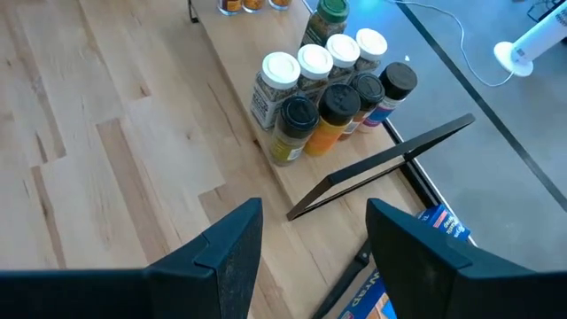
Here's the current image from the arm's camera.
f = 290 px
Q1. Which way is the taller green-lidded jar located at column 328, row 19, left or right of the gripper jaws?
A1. right

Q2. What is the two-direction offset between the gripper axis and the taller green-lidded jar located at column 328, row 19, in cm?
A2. right: 4.2cm, up: 9.9cm

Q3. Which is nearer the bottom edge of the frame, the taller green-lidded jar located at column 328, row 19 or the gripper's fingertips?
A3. the gripper's fingertips

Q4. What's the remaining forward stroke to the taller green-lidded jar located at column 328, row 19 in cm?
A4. about 33.8cm

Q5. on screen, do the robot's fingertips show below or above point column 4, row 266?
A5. above

